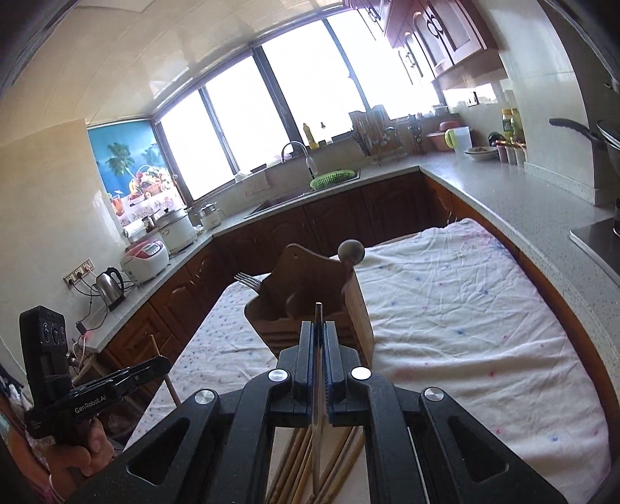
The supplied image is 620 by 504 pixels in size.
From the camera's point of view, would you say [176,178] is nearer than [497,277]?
No

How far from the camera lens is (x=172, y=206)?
2.03 meters

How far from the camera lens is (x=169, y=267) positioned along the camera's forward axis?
1253 mm

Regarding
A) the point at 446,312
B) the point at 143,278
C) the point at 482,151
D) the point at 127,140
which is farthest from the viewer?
the point at 127,140

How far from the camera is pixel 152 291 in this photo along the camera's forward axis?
40.68 inches

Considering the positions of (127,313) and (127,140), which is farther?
(127,140)

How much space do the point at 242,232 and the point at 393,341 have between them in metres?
1.37

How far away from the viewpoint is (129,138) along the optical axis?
4.936 feet

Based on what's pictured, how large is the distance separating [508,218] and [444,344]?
324mm

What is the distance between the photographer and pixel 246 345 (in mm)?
459

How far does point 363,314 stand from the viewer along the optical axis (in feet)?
1.03

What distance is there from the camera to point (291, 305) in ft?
0.94

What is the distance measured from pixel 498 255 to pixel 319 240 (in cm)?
113.3

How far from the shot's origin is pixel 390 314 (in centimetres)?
38.9

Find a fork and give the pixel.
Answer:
(248, 279)

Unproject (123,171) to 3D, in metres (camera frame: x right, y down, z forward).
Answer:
(-1.683, -0.829, 1.472)

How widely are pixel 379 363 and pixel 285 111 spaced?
79.88 inches

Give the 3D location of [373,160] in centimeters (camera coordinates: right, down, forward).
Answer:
(39.6, -71.9, 147.9)
